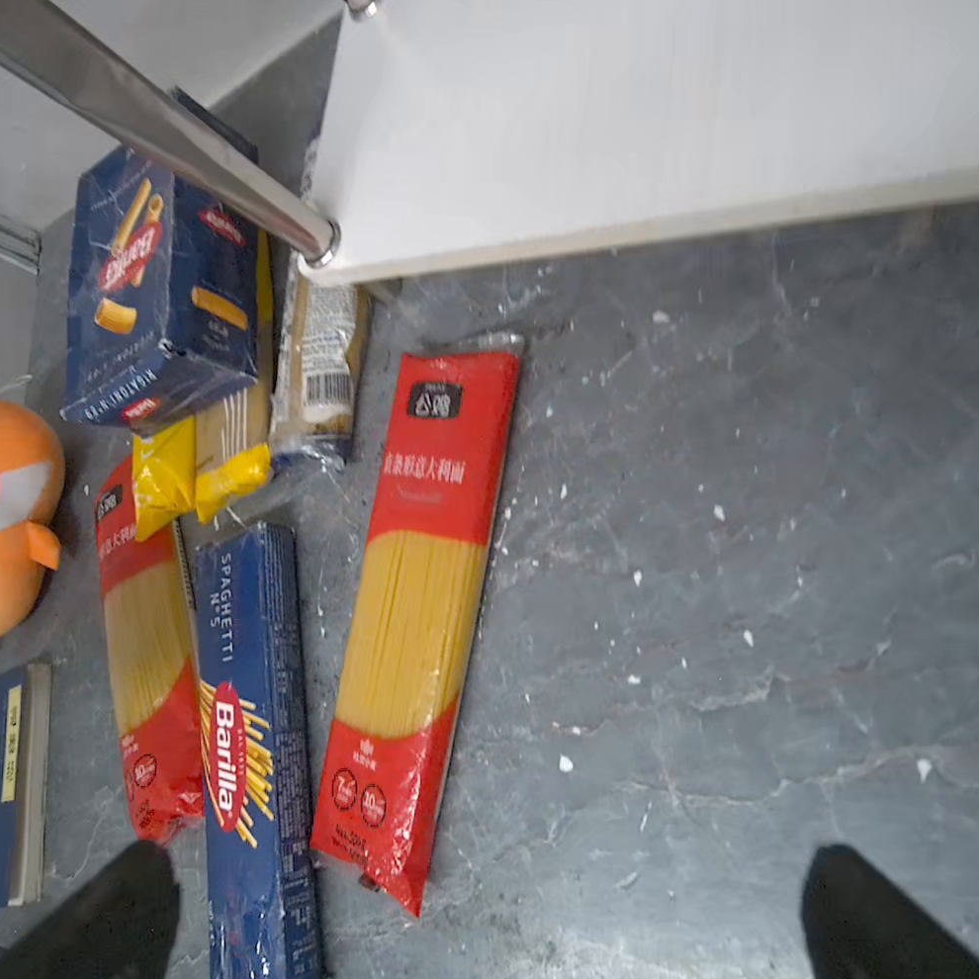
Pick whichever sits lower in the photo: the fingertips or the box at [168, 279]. the fingertips
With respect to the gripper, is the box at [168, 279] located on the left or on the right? left
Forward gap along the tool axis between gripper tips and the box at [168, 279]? 38.3 centimetres
